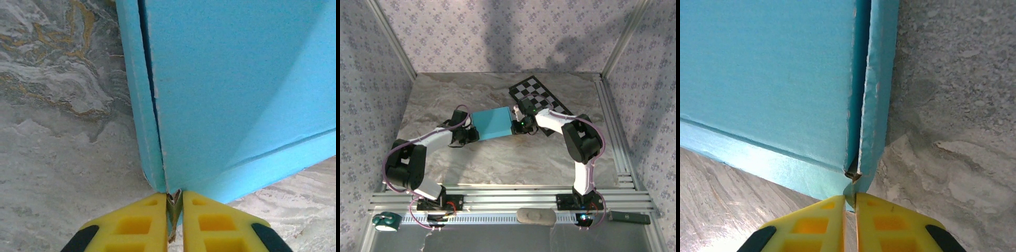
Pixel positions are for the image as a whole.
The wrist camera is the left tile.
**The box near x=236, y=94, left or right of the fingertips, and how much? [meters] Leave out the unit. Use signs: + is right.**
0.029

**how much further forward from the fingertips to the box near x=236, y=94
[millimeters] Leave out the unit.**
24

